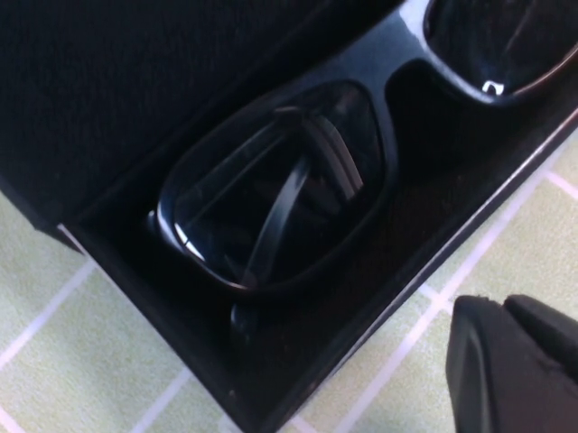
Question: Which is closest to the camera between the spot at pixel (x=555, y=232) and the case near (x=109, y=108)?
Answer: the case near (x=109, y=108)

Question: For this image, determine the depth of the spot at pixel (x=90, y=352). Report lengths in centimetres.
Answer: The camera is 14.9 centimeters from the spot at pixel (x=90, y=352).

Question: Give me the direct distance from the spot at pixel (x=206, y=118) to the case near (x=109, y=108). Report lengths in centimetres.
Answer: I'd say 2.1 centimeters.

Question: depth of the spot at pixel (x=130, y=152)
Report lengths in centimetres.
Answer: 11.9 centimeters from the camera.

